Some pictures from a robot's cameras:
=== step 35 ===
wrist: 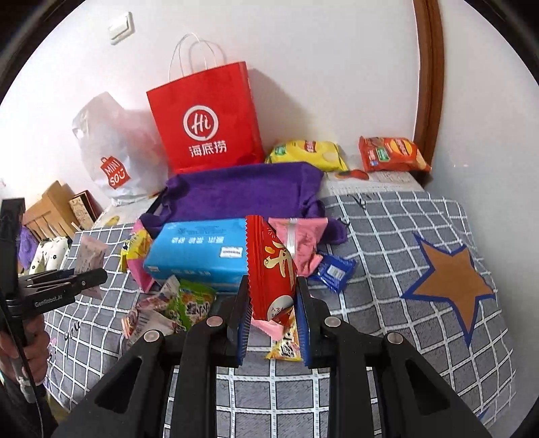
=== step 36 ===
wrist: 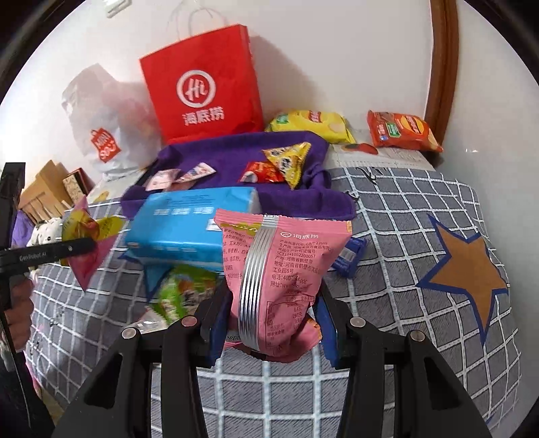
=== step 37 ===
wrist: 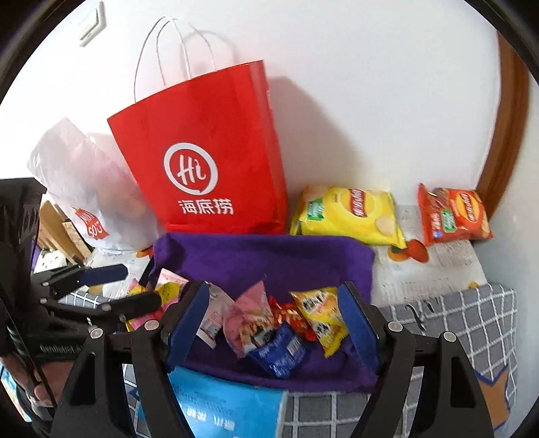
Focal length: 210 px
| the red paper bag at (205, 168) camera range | 0.251 meters |
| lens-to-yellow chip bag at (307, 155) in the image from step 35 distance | 0.456 meters |
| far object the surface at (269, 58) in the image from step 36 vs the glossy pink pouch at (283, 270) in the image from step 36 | the surface at (269, 58) in the image from step 36 |
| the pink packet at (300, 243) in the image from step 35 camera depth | 0.248 meters |
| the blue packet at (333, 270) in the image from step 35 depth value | 0.252 meters |
